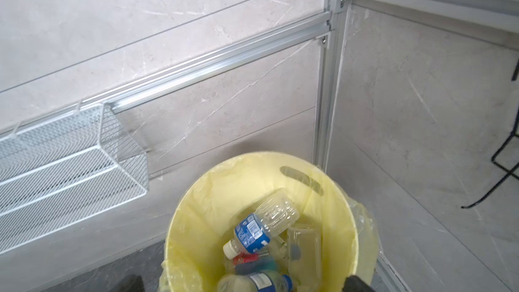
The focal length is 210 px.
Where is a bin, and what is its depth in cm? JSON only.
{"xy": [231, 189], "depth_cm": 41.2}
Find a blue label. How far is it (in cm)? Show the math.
Position in the image: (250, 234)
Endpoints: (240, 241), (261, 227)
Span in pixels = sqrt((261 - 240)^2 + (241 - 227)^2) = 25 px
True span: about 4.7 cm
Depth = focal length * true span / span in pixels = 210 * 4.7 / 25 = 39.5 cm
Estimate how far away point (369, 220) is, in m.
0.251
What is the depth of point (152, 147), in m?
0.466
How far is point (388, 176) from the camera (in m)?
0.423
